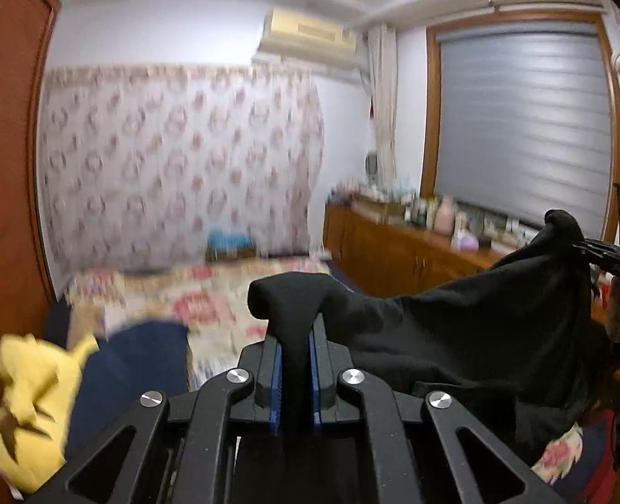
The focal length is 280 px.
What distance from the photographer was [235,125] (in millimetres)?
1879

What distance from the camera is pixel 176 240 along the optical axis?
75.78 inches

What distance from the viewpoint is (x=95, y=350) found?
1.082 ft

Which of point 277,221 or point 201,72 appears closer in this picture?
point 201,72

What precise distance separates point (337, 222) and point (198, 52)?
1.74 metres

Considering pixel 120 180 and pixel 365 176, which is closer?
pixel 120 180

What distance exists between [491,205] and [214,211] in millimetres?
1957

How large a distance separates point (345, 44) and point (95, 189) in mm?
2212

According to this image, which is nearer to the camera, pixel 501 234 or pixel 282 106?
pixel 501 234

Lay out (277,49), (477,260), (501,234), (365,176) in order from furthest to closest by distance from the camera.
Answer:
1. (365,176)
2. (277,49)
3. (501,234)
4. (477,260)

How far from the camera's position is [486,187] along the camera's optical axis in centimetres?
160.1

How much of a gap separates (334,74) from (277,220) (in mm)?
1355

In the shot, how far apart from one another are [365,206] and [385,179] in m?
0.35

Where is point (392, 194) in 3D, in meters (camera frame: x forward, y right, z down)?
(1.936, 0.585, -0.410)

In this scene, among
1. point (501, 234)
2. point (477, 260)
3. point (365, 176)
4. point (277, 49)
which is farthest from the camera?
point (365, 176)

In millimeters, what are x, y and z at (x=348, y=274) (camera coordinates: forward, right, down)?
(2284, 309, 182)

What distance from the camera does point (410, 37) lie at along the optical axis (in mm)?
1786

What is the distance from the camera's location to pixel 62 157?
1283mm

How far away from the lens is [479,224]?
5.135 feet

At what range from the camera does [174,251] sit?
6.359ft

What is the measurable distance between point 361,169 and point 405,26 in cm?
142.5

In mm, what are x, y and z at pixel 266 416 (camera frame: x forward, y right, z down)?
(72, -12, 48)

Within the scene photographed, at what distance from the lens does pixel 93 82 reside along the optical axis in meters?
1.23
